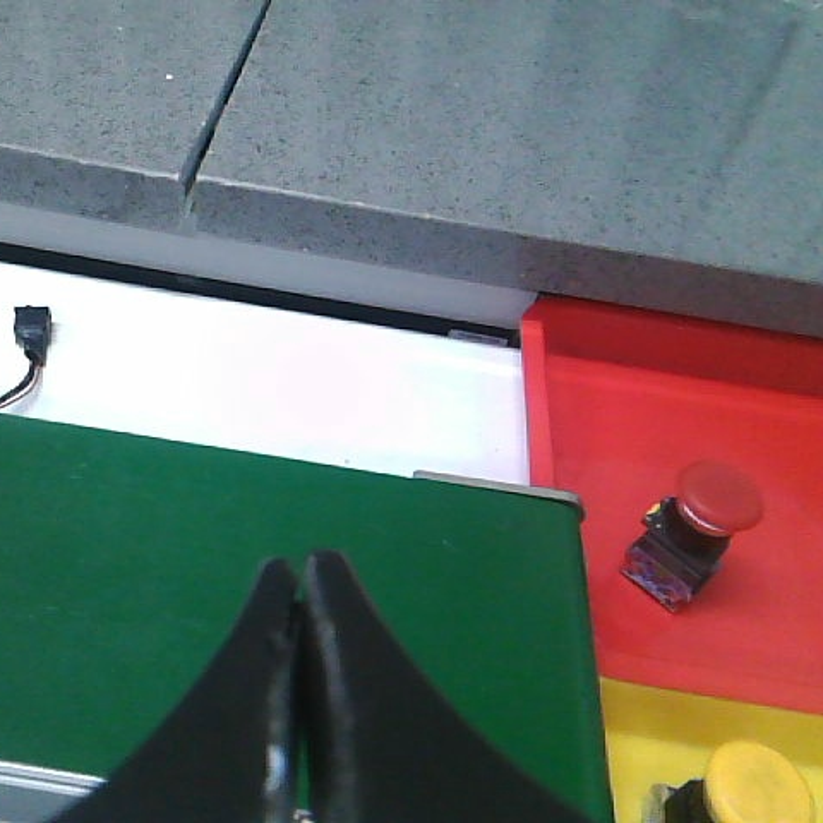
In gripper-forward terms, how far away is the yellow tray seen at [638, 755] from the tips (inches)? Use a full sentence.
Counting only the direction the gripper points, the yellow tray seen at [638, 755] is ahead of the jaw tips by 7.9 inches.
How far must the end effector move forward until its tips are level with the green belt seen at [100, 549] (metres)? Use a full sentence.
Counting only the direction the gripper points, the green belt seen at [100, 549] is ahead of the jaw tips by 0.204 metres.
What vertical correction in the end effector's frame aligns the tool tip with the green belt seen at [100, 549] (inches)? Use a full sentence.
The TCP, moving up or down in gripper coordinates to center on the green belt seen at [100, 549], needs to go 4.4 inches down.
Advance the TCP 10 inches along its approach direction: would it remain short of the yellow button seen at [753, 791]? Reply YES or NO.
NO
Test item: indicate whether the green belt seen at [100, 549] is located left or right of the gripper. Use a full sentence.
To bring the tool in line with the green belt seen at [100, 549], nudge it left.
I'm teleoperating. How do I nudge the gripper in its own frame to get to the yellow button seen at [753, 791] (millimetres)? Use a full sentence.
In the end effector's own frame, reaching the yellow button seen at [753, 791] takes a move of 155 millimetres to the right, 164 millimetres down and 133 millimetres forward.
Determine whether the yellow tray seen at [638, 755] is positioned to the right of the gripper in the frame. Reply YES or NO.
YES
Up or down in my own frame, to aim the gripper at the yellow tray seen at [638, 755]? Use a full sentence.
In the gripper's frame, pointing straight at the yellow tray seen at [638, 755] requires the gripper to move down.
